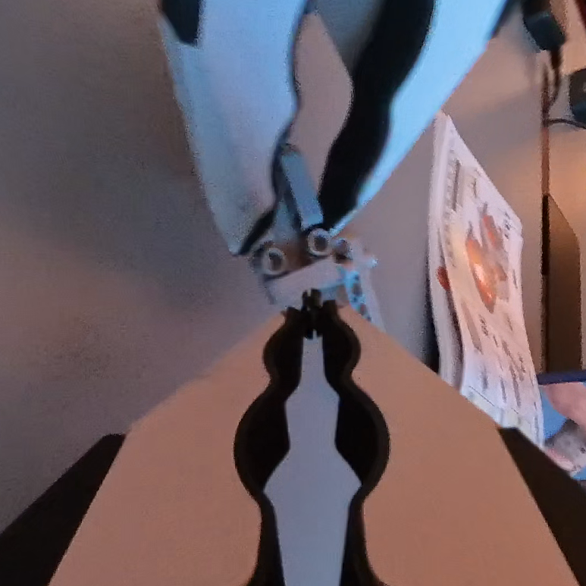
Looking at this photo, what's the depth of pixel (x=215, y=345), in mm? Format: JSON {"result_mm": 183}
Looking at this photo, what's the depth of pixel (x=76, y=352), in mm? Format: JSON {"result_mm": 147}
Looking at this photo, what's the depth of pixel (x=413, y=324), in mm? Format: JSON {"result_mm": 284}
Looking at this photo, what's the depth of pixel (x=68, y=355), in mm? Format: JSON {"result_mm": 145}
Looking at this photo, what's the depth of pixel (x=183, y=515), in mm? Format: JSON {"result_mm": 78}
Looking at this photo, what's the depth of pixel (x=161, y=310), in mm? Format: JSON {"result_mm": 170}
